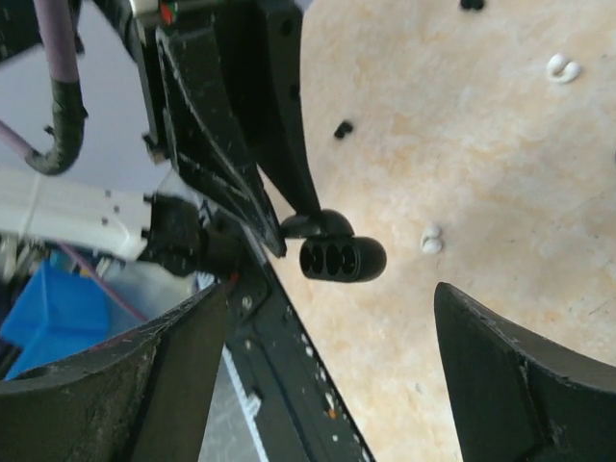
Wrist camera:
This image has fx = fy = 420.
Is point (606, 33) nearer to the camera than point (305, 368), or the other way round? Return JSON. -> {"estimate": "point (606, 33)"}
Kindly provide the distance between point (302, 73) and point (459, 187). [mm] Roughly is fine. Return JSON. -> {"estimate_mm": 340}
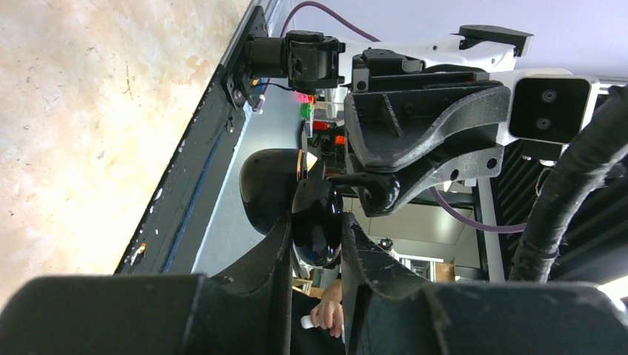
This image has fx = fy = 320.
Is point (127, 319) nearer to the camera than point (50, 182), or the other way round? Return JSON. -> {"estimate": "point (127, 319)"}
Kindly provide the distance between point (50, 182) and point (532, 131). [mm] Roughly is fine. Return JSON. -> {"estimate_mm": 328}
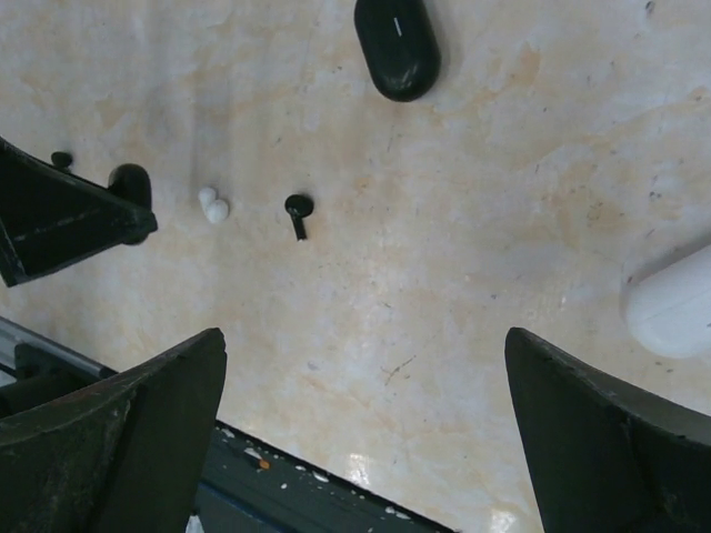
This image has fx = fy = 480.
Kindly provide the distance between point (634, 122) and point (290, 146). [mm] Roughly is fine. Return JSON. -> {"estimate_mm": 204}
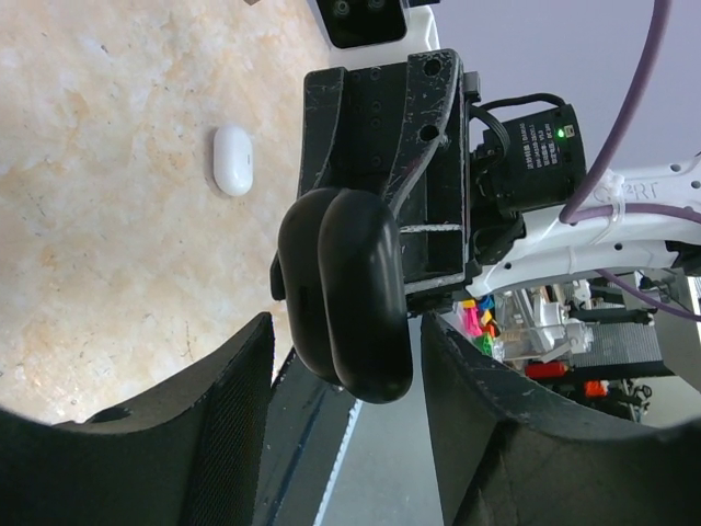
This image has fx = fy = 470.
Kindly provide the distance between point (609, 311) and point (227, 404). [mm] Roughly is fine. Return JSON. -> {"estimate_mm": 1528}
